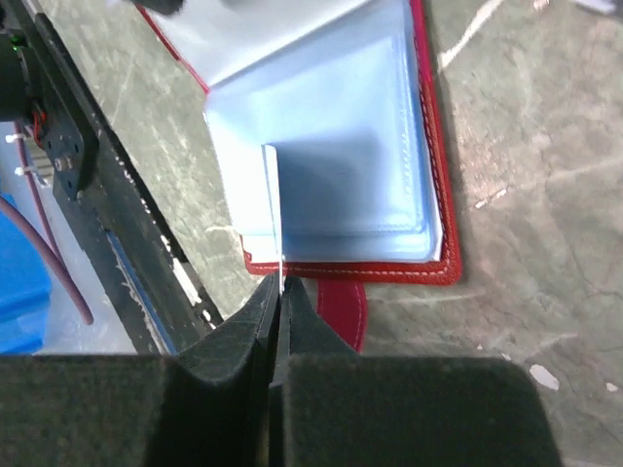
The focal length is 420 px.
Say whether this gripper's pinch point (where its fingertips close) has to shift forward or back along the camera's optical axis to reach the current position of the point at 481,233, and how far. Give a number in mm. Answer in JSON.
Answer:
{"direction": "back", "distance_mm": 28}

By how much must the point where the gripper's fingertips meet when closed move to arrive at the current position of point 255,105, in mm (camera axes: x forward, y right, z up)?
(8, -11, 66)

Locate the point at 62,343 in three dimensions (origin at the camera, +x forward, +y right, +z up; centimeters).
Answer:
(48.1, -29.0, -12.9)

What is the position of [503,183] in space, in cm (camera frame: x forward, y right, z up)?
(11.4, 5.1, 1.3)

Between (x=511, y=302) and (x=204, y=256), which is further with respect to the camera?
(x=204, y=256)

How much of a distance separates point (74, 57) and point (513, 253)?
29.6cm

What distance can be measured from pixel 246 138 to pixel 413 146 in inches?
2.78

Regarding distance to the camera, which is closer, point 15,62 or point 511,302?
point 511,302

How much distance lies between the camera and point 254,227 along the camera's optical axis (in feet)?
0.570

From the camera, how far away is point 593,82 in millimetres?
96

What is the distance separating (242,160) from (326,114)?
0.151 ft

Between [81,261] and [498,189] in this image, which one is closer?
[498,189]

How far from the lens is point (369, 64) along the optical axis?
12.5 cm

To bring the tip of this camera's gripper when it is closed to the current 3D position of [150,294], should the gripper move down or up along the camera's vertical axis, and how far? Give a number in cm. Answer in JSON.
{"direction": "down", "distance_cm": 2.4}

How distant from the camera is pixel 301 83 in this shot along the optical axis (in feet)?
0.464

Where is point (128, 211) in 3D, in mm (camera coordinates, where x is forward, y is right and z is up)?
(274, -120, 14)

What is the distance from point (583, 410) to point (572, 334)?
0.072 feet

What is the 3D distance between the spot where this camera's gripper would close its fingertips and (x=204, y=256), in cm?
9.1

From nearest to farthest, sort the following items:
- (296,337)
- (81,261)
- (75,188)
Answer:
(296,337) < (75,188) < (81,261)

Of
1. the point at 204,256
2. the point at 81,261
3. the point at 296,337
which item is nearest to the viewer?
the point at 296,337

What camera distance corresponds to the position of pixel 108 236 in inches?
11.86

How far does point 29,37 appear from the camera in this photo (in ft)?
0.976

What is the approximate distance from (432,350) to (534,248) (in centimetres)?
5.0

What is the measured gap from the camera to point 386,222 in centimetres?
13.2

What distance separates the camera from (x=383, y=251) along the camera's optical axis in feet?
0.444

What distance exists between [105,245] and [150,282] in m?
0.058

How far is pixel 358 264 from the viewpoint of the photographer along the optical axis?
0.147 metres
